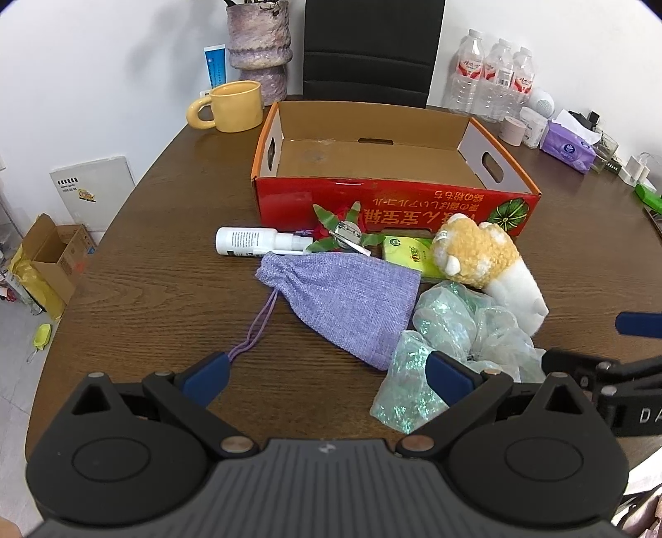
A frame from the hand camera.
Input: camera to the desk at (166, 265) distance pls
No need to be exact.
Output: 30 centimetres.
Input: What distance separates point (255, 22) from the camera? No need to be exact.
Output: 42 centimetres.
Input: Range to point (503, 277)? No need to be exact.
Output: 25 centimetres.
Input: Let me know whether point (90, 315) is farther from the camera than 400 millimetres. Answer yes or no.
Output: No.
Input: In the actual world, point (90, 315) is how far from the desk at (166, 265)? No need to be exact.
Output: 11 centimetres.
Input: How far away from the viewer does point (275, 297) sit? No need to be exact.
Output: 28 centimetres.
